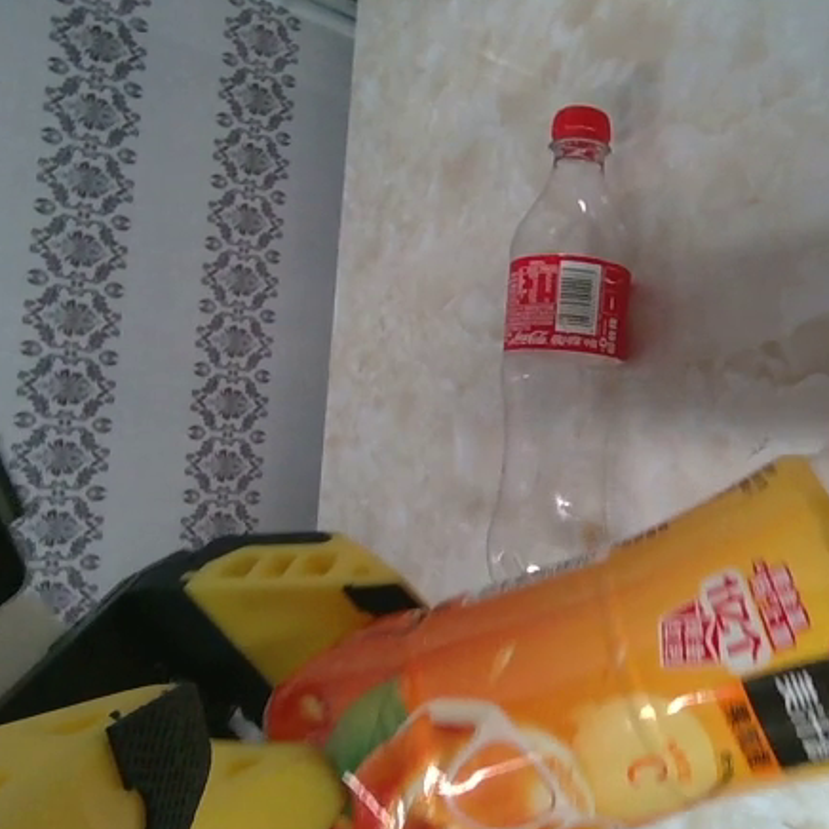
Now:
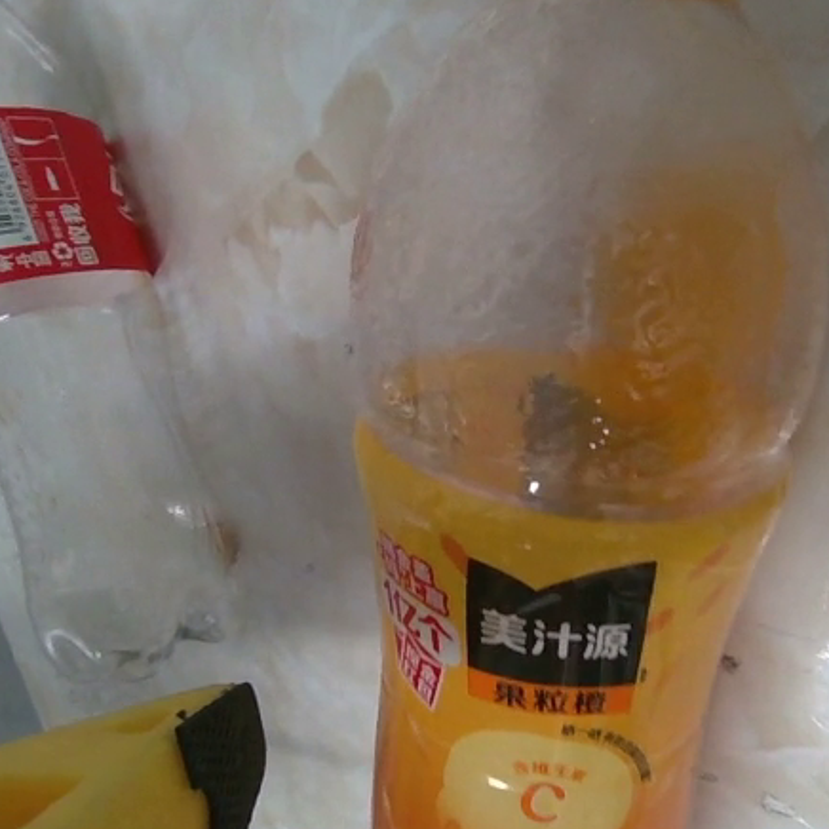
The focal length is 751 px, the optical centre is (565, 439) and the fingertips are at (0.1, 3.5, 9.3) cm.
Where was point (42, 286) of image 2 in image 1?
[587, 357]
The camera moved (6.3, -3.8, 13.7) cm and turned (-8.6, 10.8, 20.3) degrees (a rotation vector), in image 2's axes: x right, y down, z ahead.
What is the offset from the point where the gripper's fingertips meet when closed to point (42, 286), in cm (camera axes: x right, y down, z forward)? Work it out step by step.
Match in image 1: (587, 357)
Lens distortion: small
Without the rotation = (587, 357) rotated by (8.6, -10.8, -20.3) degrees = (394, 263)
Parallax in x = 394 - 42 = 352 px
Pixels from centre = 394 - 565 = -171 px
Depth = (focal length * move right - pixels from centre * move ahead) / parallax = (751 * 6.3 - (-171) * 13.7) / 352 = (4731.3 - (-2342.7)) / 352 = 7074 / 352 = 20.1 cm
Right of the camera ≈ -14.2 cm
Down from the camera ≈ -4.2 cm
Offset = (right, down, depth) - fingertips = (-14.2, -4.2, 20.1) - (0.1, 3.5, 9.3) = (-14.3, -7.7, 10.8) cm
Between the fingers? no
